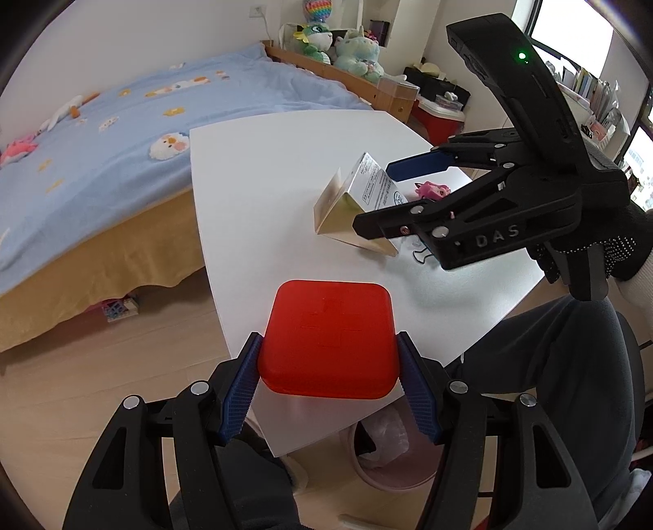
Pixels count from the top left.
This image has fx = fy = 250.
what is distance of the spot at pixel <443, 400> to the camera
Maybe 7.0 cm.
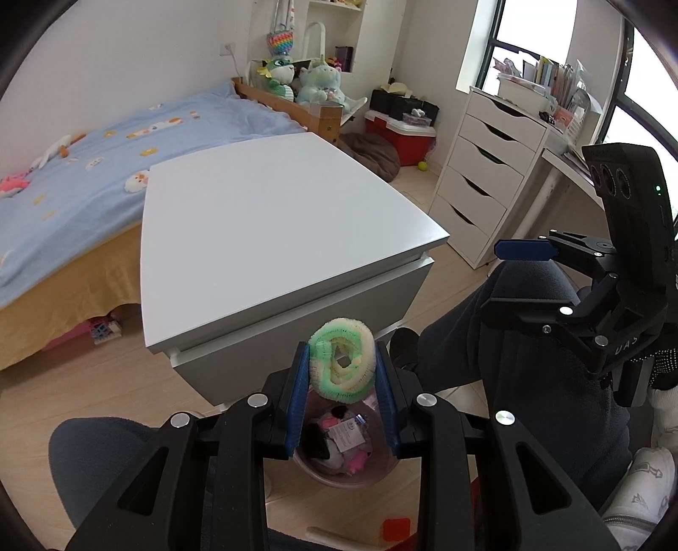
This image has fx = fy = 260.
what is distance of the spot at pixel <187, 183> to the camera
Maybe 31.4 cm.
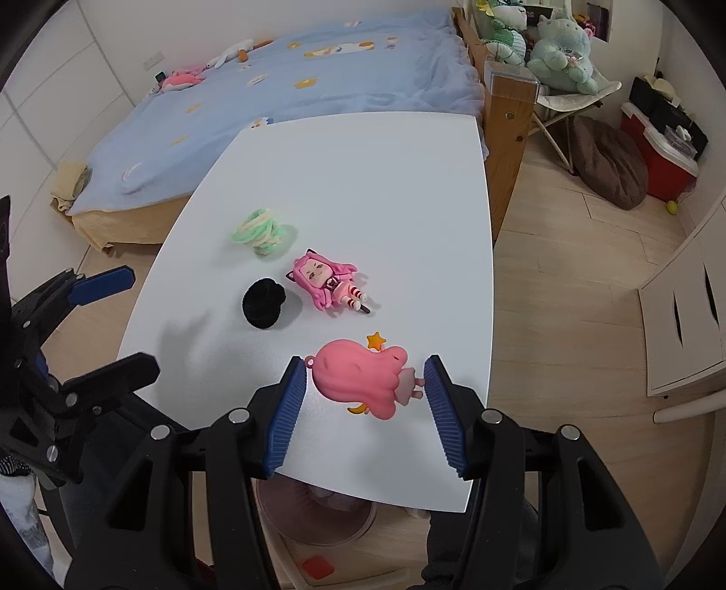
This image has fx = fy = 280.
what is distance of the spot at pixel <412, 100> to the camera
Maybe 35.3 cm.
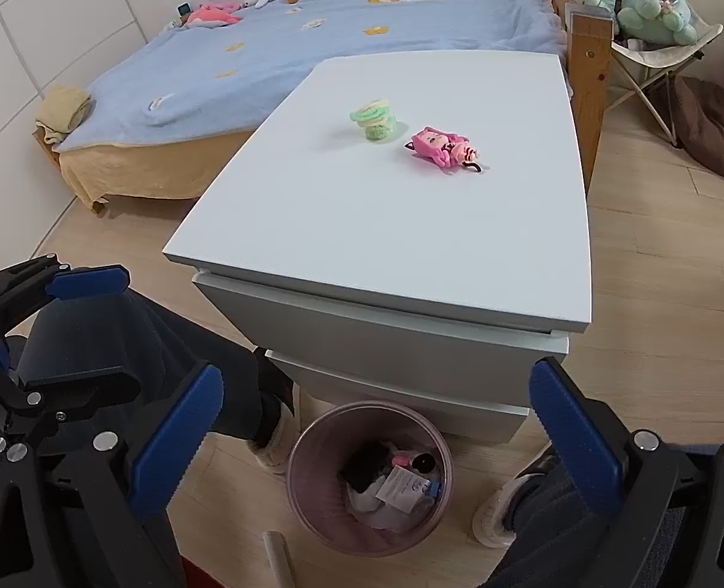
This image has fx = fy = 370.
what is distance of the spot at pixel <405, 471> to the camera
Maybe 55.0 cm.
